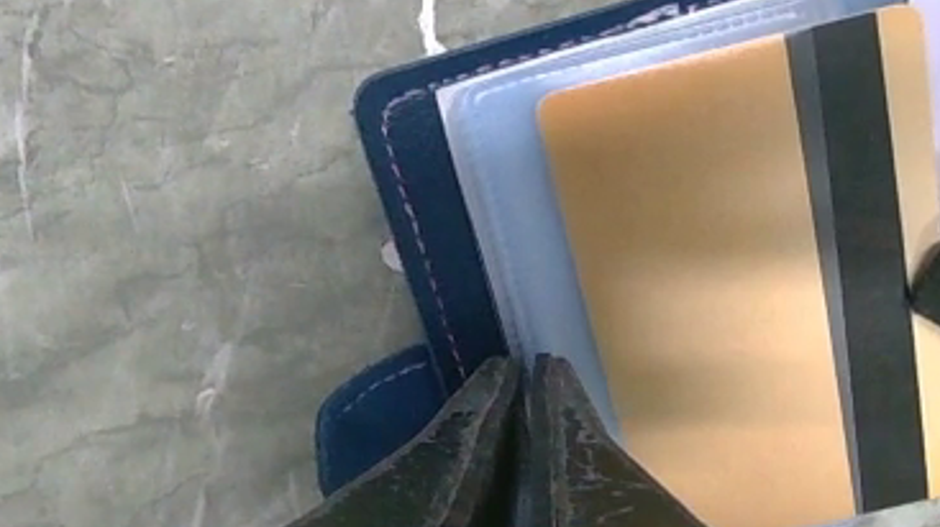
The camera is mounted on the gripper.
**Question:** Is the straight-line separation between the card holder at pixel 405,165 and the gripper's fingertips more than 0.02 metres?
A) No
B) Yes
**Answer:** B

**Question:** which way does the tan-gold credit card at pixel 695,282 need to move to get to the card holder at pixel 405,165? left or right?
A) left
B) right
**Answer:** A

**Question:** To head to the tan-gold credit card at pixel 695,282, should the card holder at pixel 405,165 move down or up in the image?
A) down
B) up
**Answer:** A

